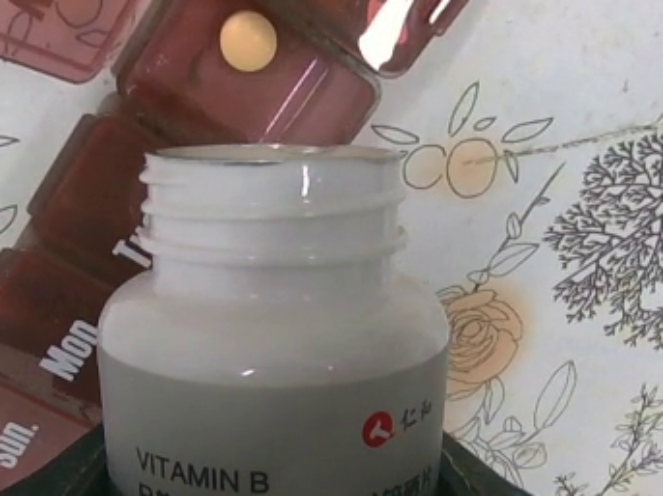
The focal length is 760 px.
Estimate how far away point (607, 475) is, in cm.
20.5
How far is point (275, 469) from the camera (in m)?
0.091
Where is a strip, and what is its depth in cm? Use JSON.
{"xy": [45, 325], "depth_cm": 14.8}
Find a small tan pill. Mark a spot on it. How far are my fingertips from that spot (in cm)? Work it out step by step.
Where the fingertips would meet: at (275, 432), depth ≈ 14.9 cm
Small tan pill: at (246, 39), depth ≈ 13.6 cm
Forward = object depth − fingertip depth = 13.6 − 14.9 = -1.3 cm
Right of the fingertips ≈ -0.5 cm
Down from the fingertips ≈ -7.2 cm
Straight-line distance = √(forward² + right² + down²) = √((-1.3)² + (-0.5)² + (-7.2)²) = 7.3 cm
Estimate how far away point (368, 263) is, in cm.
9.5
